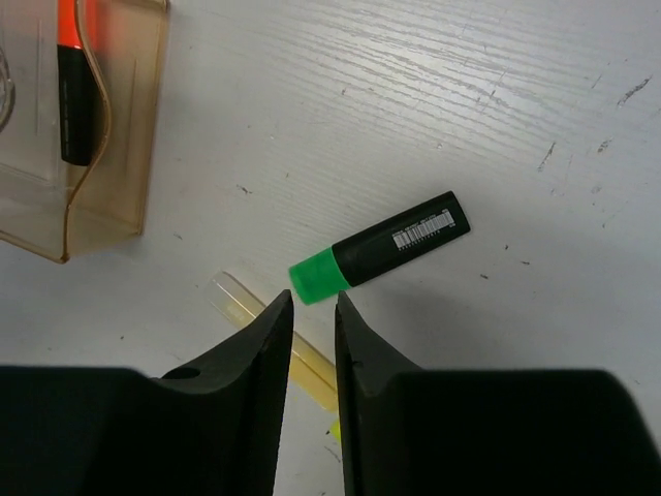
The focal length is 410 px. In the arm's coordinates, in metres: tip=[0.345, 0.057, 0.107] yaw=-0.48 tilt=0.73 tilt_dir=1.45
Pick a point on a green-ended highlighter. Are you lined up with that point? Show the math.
Green-ended highlighter: pixel (409, 235)
Going straight down, the gripper lands at: (362, 256)
Offset right in the picture ≈ 0.025 m
Offset up in the picture ≈ 0.013 m
Picture right, in the arm's axes = (cos(yaw), sin(yaw)) = (cos(-0.48), sin(-0.48)) = (0.887, -0.462)
Picture up, in the arm's axes = (-sin(yaw), cos(yaw)) = (0.462, 0.887)
Move = offset right × picture right + offset up × picture up = 0.025 × (0.887, -0.462) + 0.013 × (0.462, 0.887) = (0.028, 0.000) m
Goal = tip + move = (0.345, 0.057) + (0.028, 0.000) = (0.373, 0.057) m
Distance to move = √(0.028² + 0.000²) = 0.028 m
Lined up (within 0.02 m)? 0.028 ≥ 0.02, so no
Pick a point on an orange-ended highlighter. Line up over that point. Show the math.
Orange-ended highlighter: pixel (79, 90)
Going straight down, the gripper lands at: (362, 256)
Offset right in the picture ≈ -0.186 m
Offset up in the picture ≈ 0.095 m
Picture right, in the arm's axes = (cos(yaw), sin(yaw)) = (cos(-0.48), sin(-0.48)) = (0.887, -0.462)
Picture up, in the arm's axes = (-sin(yaw), cos(yaw)) = (0.462, 0.887)
Move = offset right × picture right + offset up × picture up = -0.186 × (0.887, -0.462) + 0.095 × (0.462, 0.887) = (-0.121, 0.170) m
Goal = tip + move = (0.345, 0.057) + (-0.121, 0.170) = (0.224, 0.227) m
Distance to move = √((-0.121)² + 0.170²) = 0.209 m
Already lined up (within 0.02 m)? 0.209 ≥ 0.02, so no
